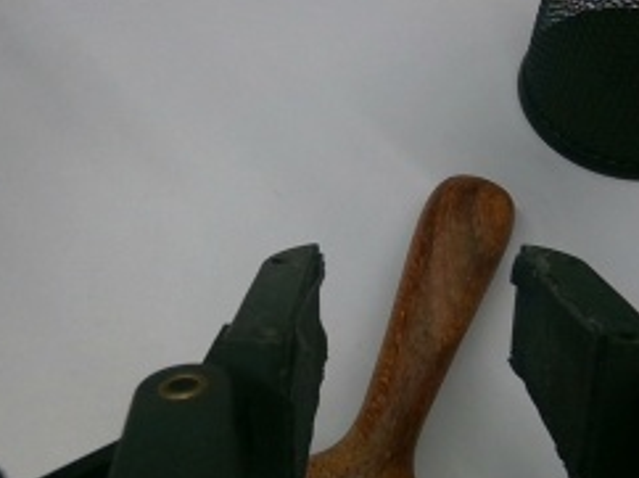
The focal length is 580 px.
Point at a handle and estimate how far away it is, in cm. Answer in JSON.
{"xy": [463, 228], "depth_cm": 17.8}
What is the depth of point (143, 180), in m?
0.218
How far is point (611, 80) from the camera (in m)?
0.177
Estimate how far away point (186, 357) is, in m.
0.186
